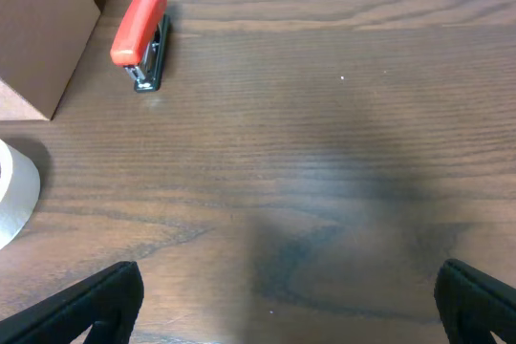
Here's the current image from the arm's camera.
Are the gripper fingertips closer than 10 inches to the whitish tape roll located at [8, 210]? Answer in JSON.
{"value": true}
In the wrist cam view, is the red stapler located at [138, 48] up or down from where the gripper points, and by how much (inches)? Answer in JSON. Count up as positive.
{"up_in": 2.3}
Please estimate how far the red stapler located at [138, 48] lies ahead of the gripper tips along its pointing axis. Report lengths in inches. Answer in JSON.
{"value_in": 6.6}
What direction, left or right, puts the gripper in line with the red stapler located at [138, 48]? Answer in JSON.
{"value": "left"}
